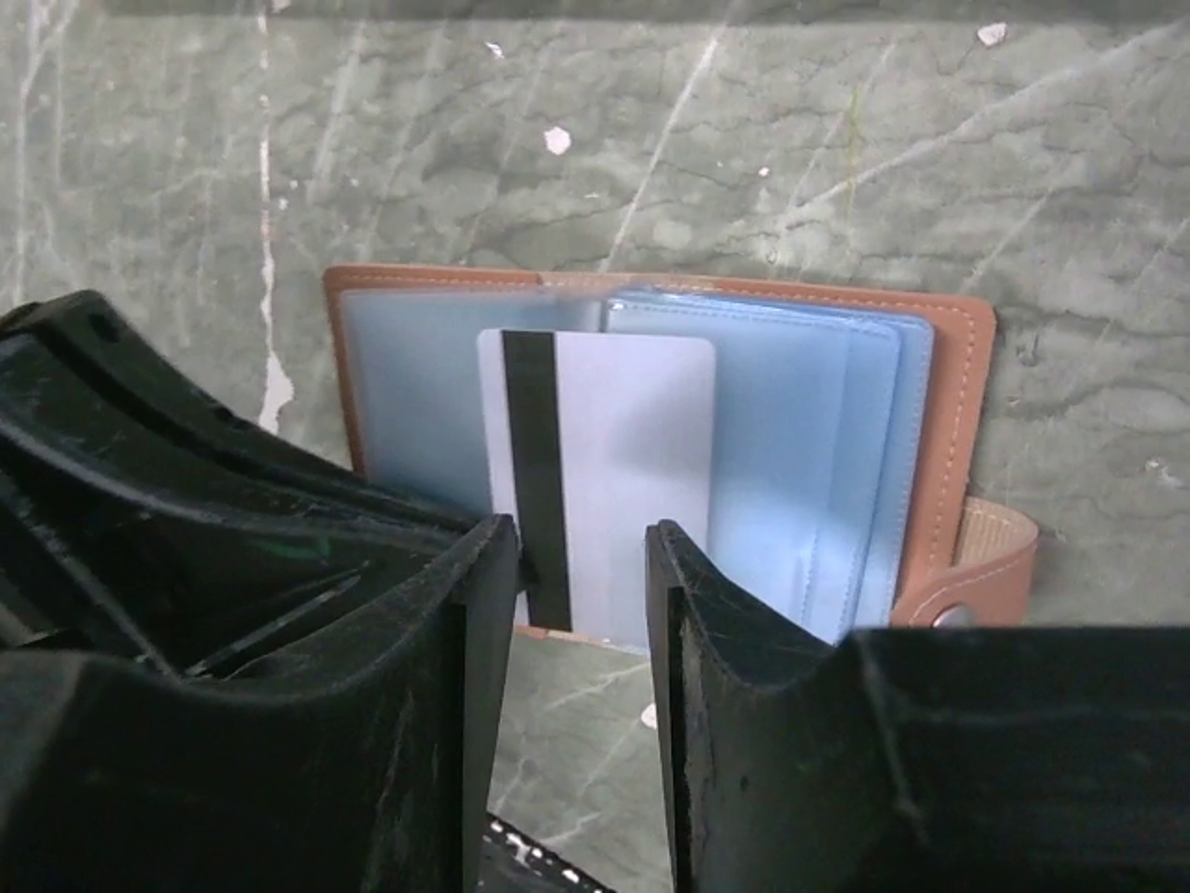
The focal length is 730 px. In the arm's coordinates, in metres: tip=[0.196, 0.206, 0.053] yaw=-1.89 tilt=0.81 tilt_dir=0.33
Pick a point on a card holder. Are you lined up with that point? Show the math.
Card holder: at (807, 380)
Spot straight below the gripper: (655, 488)
Gap right in the picture: about 0.032 m
Gap up in the picture: about 0.028 m
Picture right, in the arm's axes = (cos(yaw), sin(yaw)) = (cos(-1.89), sin(-1.89)) = (-0.314, -0.949)
Picture up, in the arm's axes = (-sin(yaw), cos(yaw)) = (0.949, -0.314)
Move = gap right * picture right + gap up * picture up = 0.032 * (-0.314, -0.949) + 0.028 * (0.949, -0.314) = (0.017, -0.039) m
Goal = tip + move = (0.196, 0.206) + (0.017, -0.039) = (0.213, 0.167) m
Distance to move = sqrt(0.017^2 + (-0.039)^2) = 0.043 m
Lined up (within 0.02 m)? 0.043 >= 0.02, so no
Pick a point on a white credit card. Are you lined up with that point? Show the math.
White credit card: at (597, 419)
Spot straight below the gripper: (655, 488)
Gap right in the picture: about -0.014 m
Gap up in the picture: about 0.016 m
Picture right, in the arm's axes = (cos(yaw), sin(yaw)) = (cos(-1.89), sin(-1.89)) = (-0.314, -0.949)
Picture up, in the arm's axes = (-sin(yaw), cos(yaw)) = (0.949, -0.314)
Move = gap right * picture right + gap up * picture up = -0.014 * (-0.314, -0.949) + 0.016 * (0.949, -0.314) = (0.020, 0.008) m
Goal = tip + move = (0.196, 0.206) + (0.020, 0.008) = (0.216, 0.214) m
Distance to move = sqrt(0.020^2 + 0.008^2) = 0.022 m
Lined up (within 0.02 m)? 0.022 >= 0.02, so no
